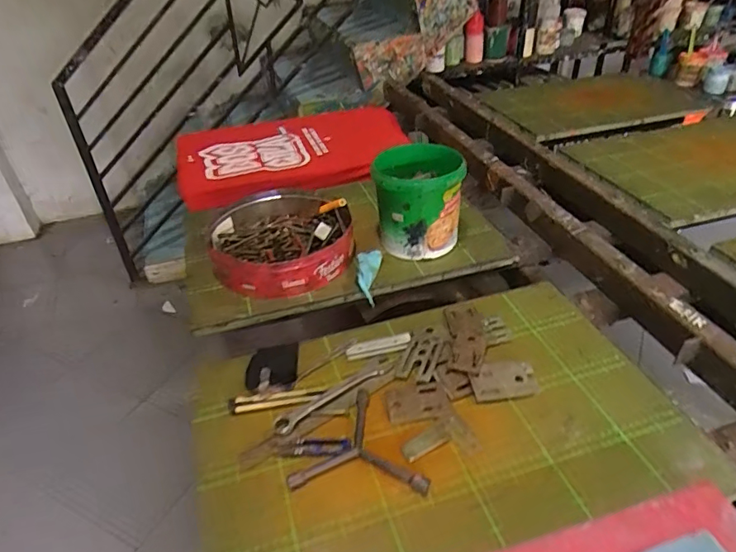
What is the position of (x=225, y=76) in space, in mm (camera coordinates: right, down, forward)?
(-589, -822, 2095)

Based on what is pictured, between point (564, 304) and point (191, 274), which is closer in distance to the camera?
point (564, 304)

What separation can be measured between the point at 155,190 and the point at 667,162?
2243mm

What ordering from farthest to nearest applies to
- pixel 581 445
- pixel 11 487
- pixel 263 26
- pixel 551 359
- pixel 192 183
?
pixel 263 26, pixel 11 487, pixel 192 183, pixel 551 359, pixel 581 445

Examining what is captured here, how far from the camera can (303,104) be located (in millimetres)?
2313

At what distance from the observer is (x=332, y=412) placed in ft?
2.181

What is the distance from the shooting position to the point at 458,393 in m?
0.676

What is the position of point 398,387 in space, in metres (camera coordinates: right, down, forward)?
(0.041, 0.151, 0.692)

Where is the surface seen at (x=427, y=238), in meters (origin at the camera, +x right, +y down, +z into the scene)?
(0.105, -0.067, 0.903)

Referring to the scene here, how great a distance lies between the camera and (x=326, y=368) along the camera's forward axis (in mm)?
728

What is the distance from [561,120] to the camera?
1.459 metres

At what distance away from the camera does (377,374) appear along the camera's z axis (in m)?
0.712

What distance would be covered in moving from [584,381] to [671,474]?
15.1 cm

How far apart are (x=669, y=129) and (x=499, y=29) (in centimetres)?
127.4

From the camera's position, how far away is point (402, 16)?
7.658ft

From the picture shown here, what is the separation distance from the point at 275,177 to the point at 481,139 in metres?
0.564

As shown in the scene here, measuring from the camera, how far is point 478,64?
2533mm

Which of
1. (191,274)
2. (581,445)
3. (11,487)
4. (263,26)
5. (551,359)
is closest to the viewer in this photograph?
(581,445)

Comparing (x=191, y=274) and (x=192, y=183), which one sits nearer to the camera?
(x=191, y=274)

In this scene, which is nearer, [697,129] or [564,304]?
[564,304]

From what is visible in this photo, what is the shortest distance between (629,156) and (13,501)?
2159mm

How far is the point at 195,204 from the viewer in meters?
1.223

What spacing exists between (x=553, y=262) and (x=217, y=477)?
725 mm
